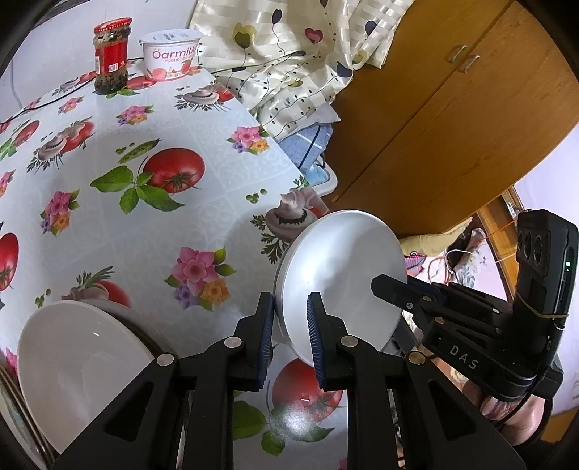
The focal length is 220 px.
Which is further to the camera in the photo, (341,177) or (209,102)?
(341,177)

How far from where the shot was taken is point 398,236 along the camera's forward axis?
885 mm

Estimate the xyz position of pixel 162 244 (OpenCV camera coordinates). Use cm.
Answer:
(-10.8, 0.1, 17.0)

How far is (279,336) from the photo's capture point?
0.175 m

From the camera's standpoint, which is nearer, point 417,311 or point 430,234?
point 417,311

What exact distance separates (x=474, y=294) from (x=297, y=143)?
1.942ft

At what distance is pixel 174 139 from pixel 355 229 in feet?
0.741

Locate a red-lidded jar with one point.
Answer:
(111, 54)

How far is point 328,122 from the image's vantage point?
2.323 feet

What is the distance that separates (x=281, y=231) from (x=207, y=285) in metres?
0.090

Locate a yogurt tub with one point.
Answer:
[169, 54]

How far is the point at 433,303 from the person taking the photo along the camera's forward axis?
0.411ft

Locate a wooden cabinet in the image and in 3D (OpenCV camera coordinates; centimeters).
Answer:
(452, 108), at (53.8, -44.2, 47.8)

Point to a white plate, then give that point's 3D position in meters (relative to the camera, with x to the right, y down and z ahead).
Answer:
[344,260], at (0.047, 0.015, 0.182)

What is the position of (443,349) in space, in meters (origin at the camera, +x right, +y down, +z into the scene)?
(0.086, 0.059, 0.091)

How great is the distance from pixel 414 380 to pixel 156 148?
0.289 m

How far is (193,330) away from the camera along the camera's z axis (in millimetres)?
152

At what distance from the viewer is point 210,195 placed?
0.681 ft

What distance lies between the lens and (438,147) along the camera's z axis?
593mm

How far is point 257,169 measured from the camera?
24.3 centimetres

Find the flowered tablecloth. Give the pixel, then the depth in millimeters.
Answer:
[144,224], 170 millimeters

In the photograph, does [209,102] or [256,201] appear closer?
[256,201]
